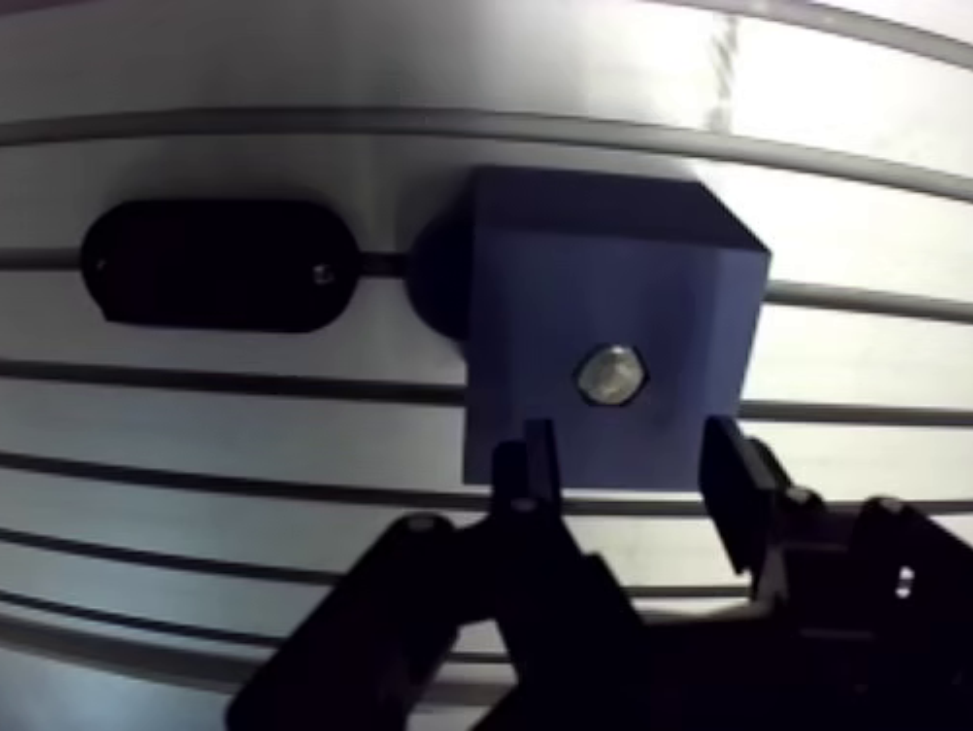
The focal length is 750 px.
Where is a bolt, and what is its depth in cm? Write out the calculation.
Location: (610, 372)
Edge pixels: (587, 400), (636, 351)
Size in the image = √((636 − 587)² + (400 − 351)²) = 69 px
Physical size ≈ 1.8 cm
Depth = focal length × physical size / size in the image = 750 × 1.8 / 69 = 19.6 cm
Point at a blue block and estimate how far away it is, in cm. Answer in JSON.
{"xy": [556, 251], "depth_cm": 17.6}
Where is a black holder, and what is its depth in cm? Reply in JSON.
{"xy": [222, 265], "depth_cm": 23.7}
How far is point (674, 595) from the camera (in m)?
0.33
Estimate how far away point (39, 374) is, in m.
0.27
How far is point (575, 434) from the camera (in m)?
0.20
